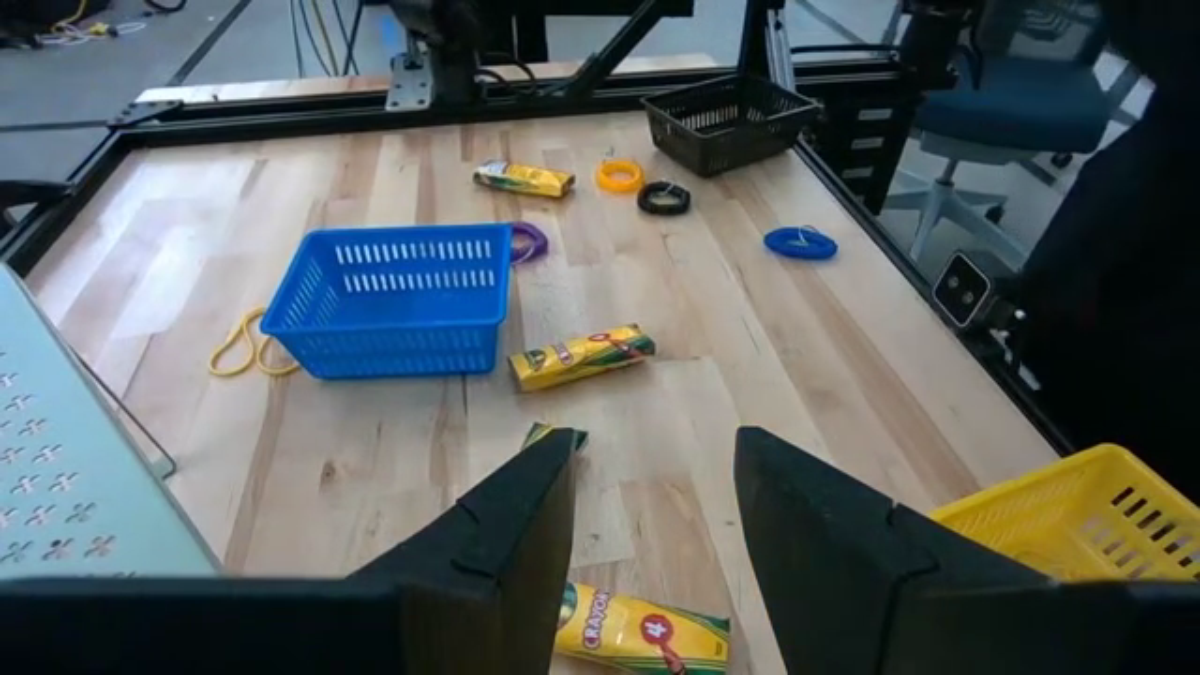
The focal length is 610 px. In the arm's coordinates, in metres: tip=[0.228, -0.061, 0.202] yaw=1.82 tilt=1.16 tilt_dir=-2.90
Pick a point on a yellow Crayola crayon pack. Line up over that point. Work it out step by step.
Yellow Crayola crayon pack: at (630, 634)
Where the gripper would land: below the picture
Error right in the picture ~ 0.002 m
Error up in the picture ~ 0.044 m
Picture right, in the arm's axes = (cos(yaw), sin(yaw)) = (cos(1.82), sin(1.82)) = (-0.247, 0.969)
Picture up, in the arm's axes = (-sin(yaw), cos(yaw)) = (-0.969, -0.247)
Move = error right * picture right + error up * picture up = 0.002 * (-0.247, 0.969) + 0.044 * (-0.969, -0.247) = (-0.043, -0.009) m
Target = tip + move = (0.228, -0.061) + (-0.043, -0.009) = (0.185, -0.070) m
Length of the move = sqrt((-0.043)**2 + (-0.009)**2) = 0.044 m
Lined up already (within 0.02 m)? 0.044 >= 0.02, so no
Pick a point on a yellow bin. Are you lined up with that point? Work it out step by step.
Yellow bin: at (1090, 518)
Where the gripper would land: below the picture
Error right in the picture ~ 0.250 m
Error up in the picture ~ 0.103 m
Picture right, in the arm's axes = (cos(yaw), sin(yaw)) = (cos(1.82), sin(1.82)) = (-0.247, 0.969)
Picture up, in the arm's axes = (-sin(yaw), cos(yaw)) = (-0.969, -0.247)
Move = error right * picture right + error up * picture up = 0.250 * (-0.247, 0.969) + 0.103 * (-0.969, -0.247) = (-0.162, 0.217) m
Target = tip + move = (0.228, -0.061) + (-0.162, 0.217) = (0.066, 0.156) m
Length of the move = sqrt((-0.162)**2 + 0.217**2) = 0.271 m
Lined up (within 0.02 m)? 0.271 >= 0.02, so no
